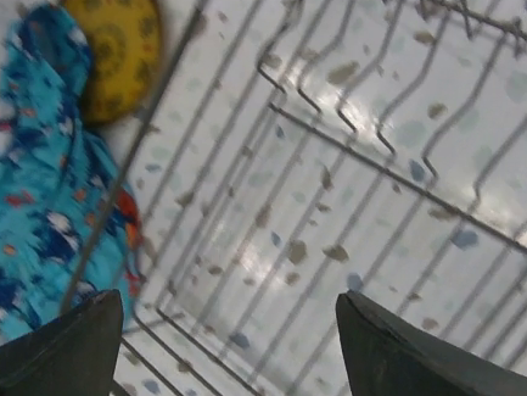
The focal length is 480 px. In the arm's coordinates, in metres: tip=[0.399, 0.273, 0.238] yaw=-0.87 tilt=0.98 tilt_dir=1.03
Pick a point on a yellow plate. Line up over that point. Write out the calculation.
Yellow plate: pixel (113, 4)
Where the gripper would land: (364, 274)
Gap right in the image ≈ -0.227 m
Gap up in the image ≈ 0.252 m
Image right, in the arm's axes = (cos(yaw), sin(yaw)) = (cos(-0.87), sin(-0.87)) = (0.645, -0.764)
Image up, in the arm's axes = (-sin(yaw), cos(yaw)) = (0.764, 0.645)
Move = gap right × image right + gap up × image up = -0.227 × (0.645, -0.764) + 0.252 × (0.764, 0.645) = (0.046, 0.336) m
Target = tip + move = (0.399, 0.273) + (0.046, 0.336) = (0.445, 0.609) m
Distance to move = √(0.046² + 0.336²) = 0.339 m
Lined up before moving (within 0.02 m)? 0.339 ≥ 0.02, so no
